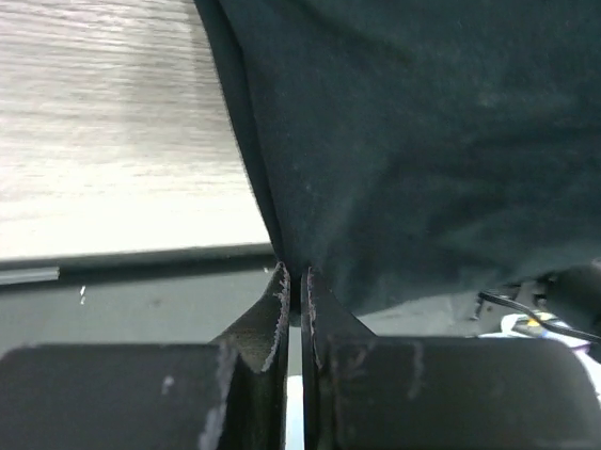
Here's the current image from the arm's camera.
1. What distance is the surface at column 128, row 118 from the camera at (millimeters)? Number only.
200
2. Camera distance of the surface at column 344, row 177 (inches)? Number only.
9.3
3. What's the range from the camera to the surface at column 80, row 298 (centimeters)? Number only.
23.3
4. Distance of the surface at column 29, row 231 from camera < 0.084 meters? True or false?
False.
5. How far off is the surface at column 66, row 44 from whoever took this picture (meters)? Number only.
0.177
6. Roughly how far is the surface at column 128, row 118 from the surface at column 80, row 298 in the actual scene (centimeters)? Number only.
10.5
